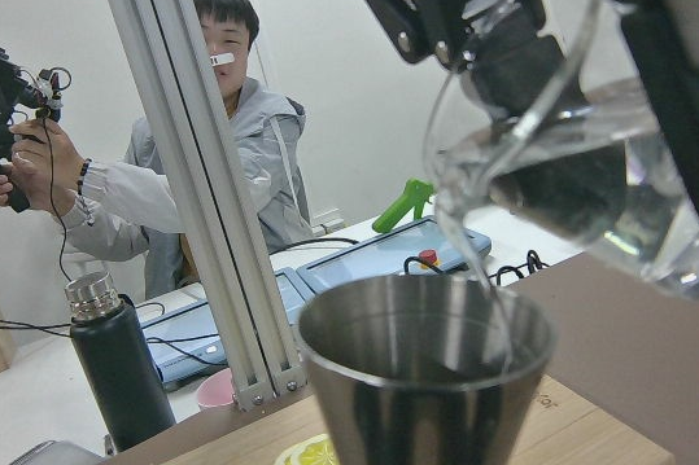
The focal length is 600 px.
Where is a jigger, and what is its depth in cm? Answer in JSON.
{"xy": [423, 395], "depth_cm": 12.7}
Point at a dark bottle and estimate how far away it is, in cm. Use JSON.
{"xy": [106, 334], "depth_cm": 64.6}
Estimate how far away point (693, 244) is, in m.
0.113
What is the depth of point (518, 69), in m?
0.137
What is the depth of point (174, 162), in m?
0.500
